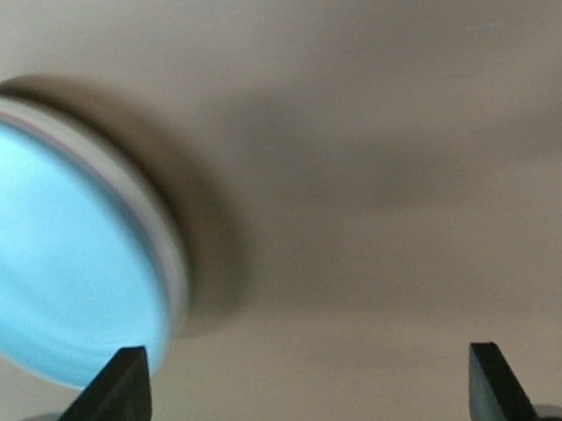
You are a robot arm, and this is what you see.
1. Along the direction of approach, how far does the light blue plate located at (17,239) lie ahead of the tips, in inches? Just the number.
6.7
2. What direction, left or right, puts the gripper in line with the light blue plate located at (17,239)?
left
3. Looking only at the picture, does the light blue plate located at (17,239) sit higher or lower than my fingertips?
higher
